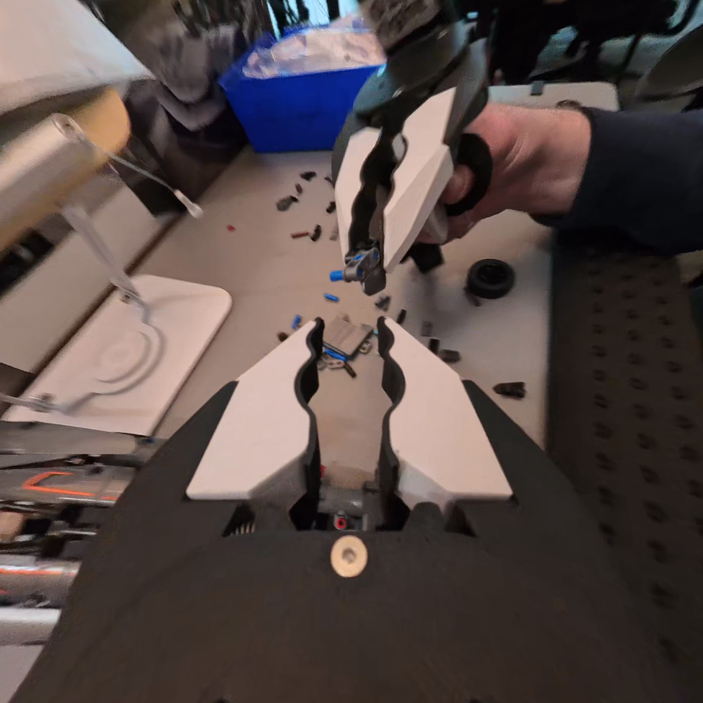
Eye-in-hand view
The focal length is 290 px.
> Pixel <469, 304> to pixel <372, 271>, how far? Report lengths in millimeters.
191 mm
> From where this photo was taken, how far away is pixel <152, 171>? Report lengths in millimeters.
412 mm
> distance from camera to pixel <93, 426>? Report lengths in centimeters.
28.4 cm
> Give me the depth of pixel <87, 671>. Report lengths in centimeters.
3.8 cm
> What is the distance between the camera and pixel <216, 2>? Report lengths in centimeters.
42.5 cm
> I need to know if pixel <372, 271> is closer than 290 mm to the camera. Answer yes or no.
Yes
